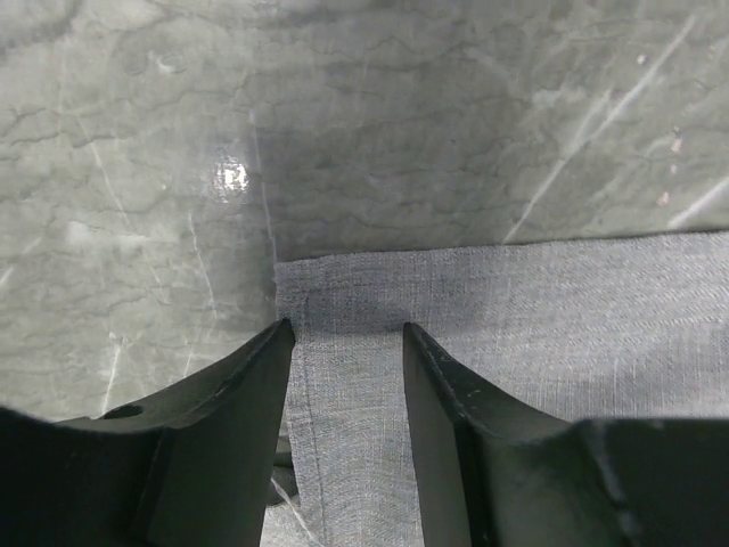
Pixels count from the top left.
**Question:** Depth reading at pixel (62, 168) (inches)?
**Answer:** approximately 4.7 inches

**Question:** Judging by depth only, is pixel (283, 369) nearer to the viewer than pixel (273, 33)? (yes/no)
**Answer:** no

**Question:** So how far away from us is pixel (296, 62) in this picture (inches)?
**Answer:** approximately 4.2 inches

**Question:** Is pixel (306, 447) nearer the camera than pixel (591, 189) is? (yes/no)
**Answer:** no

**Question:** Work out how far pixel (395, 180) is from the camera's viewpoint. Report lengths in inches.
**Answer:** approximately 4.9 inches

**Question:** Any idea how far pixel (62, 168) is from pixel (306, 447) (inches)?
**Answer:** approximately 5.1 inches

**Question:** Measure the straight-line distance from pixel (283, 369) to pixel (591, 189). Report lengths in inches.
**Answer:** approximately 4.1 inches

